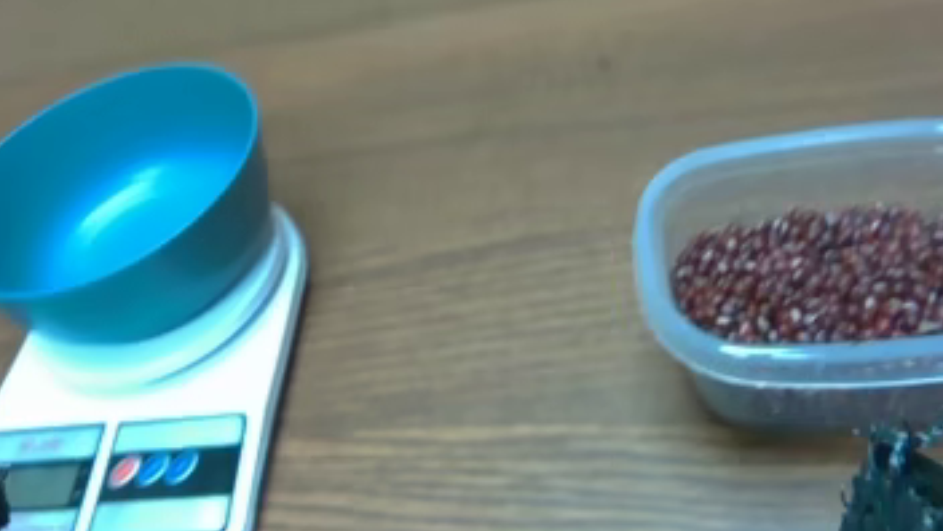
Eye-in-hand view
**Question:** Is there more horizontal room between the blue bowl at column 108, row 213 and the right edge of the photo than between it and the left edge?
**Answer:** yes

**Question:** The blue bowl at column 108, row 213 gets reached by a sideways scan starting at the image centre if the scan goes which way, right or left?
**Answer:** left

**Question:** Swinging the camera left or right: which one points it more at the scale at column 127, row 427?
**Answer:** left

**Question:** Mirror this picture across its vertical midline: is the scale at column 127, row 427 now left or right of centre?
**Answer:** right

